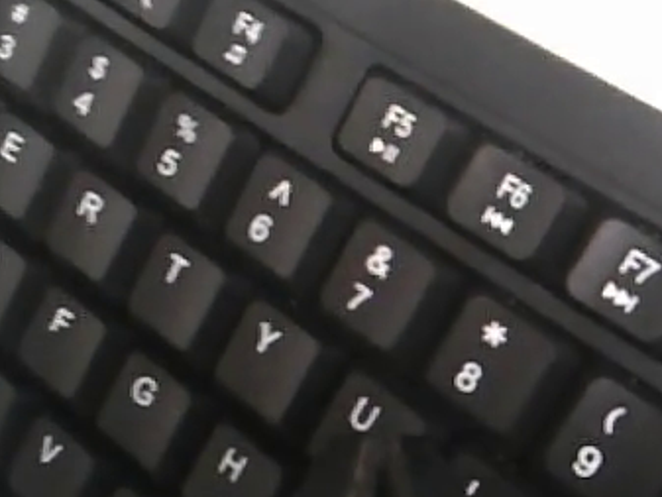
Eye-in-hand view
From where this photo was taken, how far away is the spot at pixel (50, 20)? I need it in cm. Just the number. 16.5
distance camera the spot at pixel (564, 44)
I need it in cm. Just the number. 14.8
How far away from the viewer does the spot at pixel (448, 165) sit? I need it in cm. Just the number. 13.4
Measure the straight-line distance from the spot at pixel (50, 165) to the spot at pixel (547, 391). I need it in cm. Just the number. 9.0
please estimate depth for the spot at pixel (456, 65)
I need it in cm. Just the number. 13.6
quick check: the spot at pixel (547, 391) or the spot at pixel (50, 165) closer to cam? spot at pixel (547, 391)
